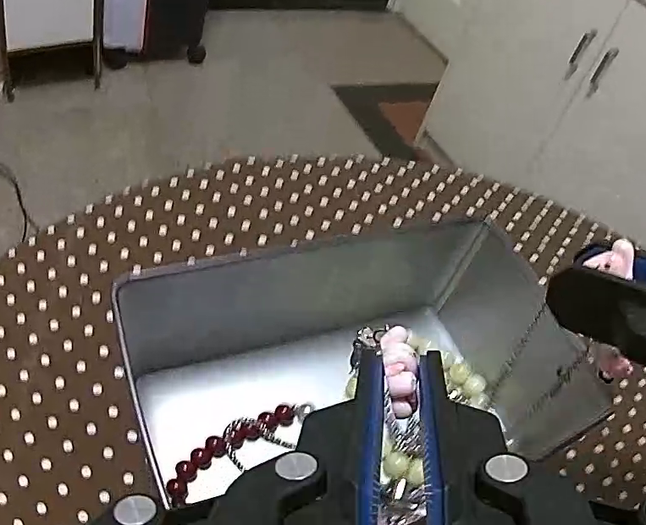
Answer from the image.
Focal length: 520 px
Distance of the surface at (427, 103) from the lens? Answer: Close to 1.75m.
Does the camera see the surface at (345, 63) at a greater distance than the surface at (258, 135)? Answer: yep
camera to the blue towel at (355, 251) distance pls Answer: I can't spot any blue towel.
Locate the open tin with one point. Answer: (262, 307)
